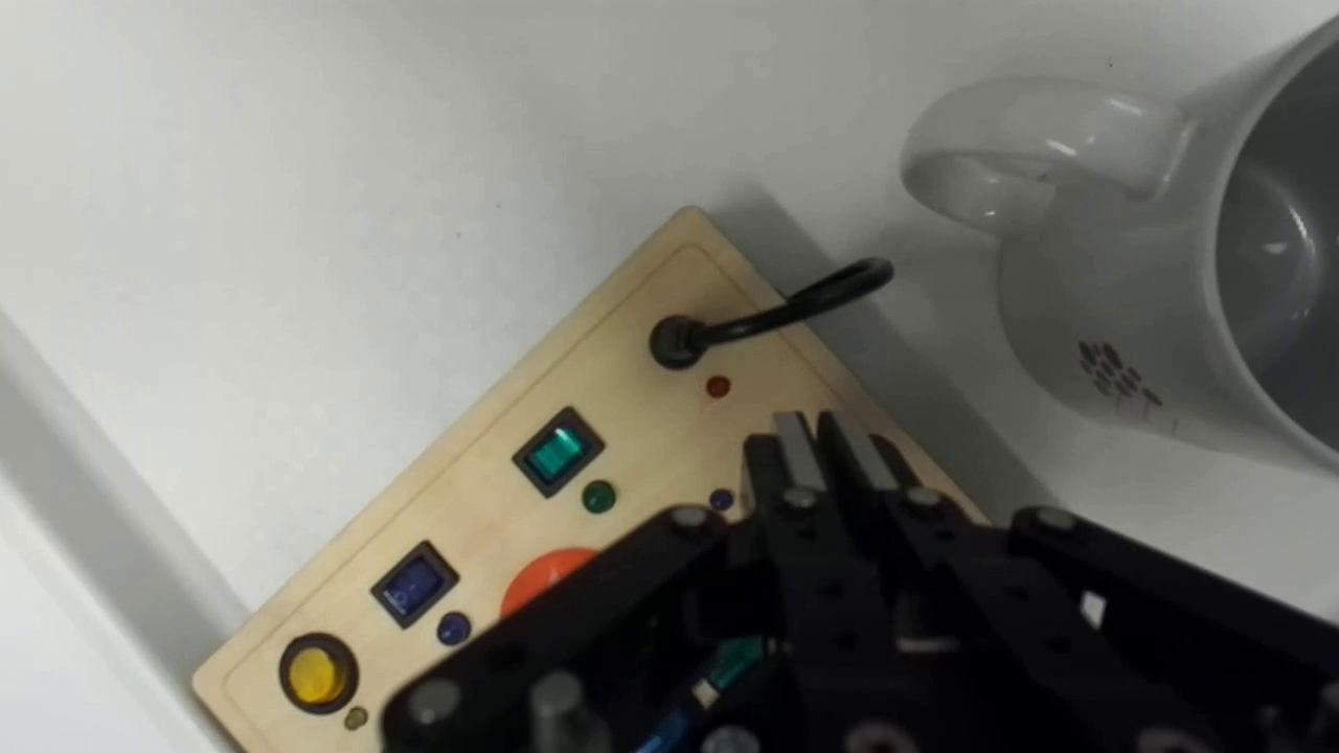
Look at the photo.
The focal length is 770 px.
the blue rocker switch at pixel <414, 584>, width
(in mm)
approx. 14 mm
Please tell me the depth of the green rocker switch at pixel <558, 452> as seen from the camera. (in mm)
approx. 198 mm
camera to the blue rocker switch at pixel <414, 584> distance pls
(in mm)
approx. 207 mm
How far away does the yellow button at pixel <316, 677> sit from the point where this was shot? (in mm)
approx. 211 mm
